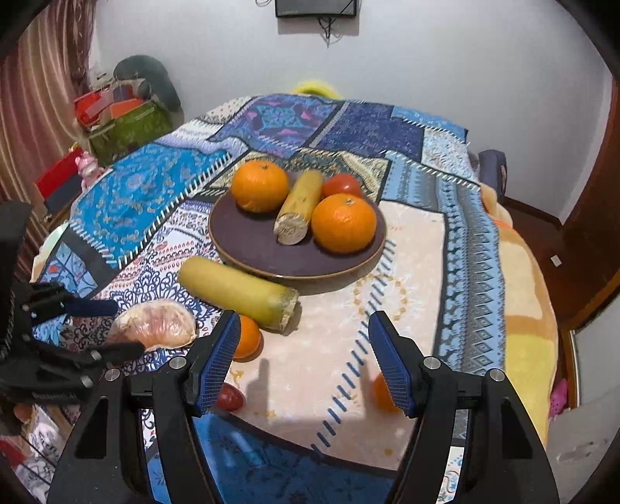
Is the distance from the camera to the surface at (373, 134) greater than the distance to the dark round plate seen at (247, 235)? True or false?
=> True
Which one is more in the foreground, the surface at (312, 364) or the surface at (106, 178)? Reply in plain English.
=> The surface at (312, 364), I think.
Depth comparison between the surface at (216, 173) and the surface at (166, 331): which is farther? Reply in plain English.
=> Probably the surface at (216, 173).
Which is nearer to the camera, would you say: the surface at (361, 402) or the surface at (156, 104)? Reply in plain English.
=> The surface at (361, 402), it seems.
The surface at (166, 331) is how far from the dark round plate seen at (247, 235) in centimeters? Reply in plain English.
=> 12.8 cm
